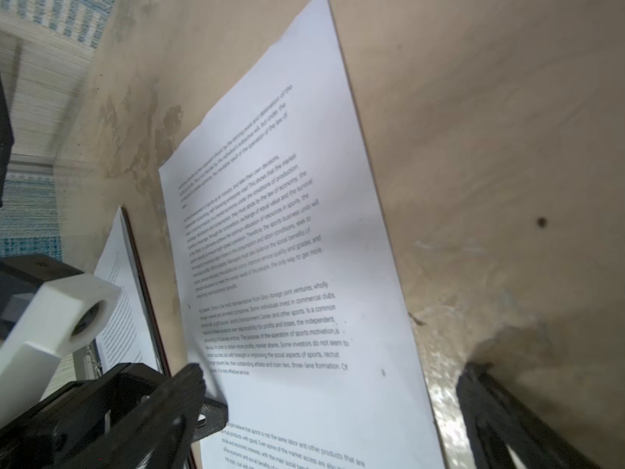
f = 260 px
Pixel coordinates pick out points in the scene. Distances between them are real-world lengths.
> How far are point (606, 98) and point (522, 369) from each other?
~0.081 m
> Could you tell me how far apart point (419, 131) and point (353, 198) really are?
~0.039 m
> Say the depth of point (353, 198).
~0.123 m
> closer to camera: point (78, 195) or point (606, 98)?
point (606, 98)
